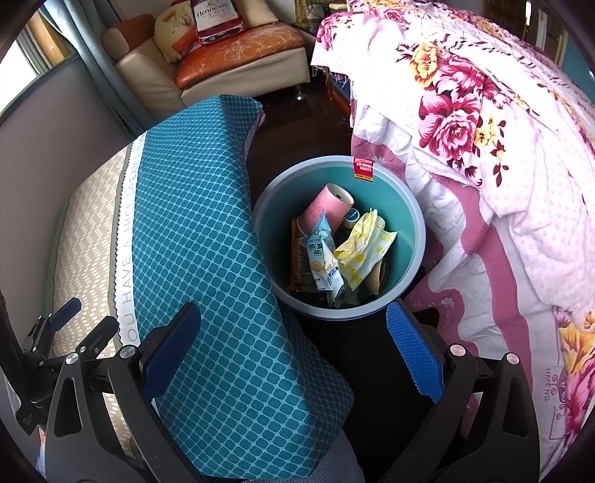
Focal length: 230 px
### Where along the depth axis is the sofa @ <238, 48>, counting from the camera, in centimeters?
78.5 centimeters.

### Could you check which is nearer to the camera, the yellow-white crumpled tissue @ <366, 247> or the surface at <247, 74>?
The yellow-white crumpled tissue @ <366, 247>.

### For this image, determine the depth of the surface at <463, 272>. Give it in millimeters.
328 millimeters.

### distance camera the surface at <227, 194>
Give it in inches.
10.7 inches.

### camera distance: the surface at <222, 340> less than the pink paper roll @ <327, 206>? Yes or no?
Yes.

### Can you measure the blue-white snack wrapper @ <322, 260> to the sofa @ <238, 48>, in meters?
1.093 meters.

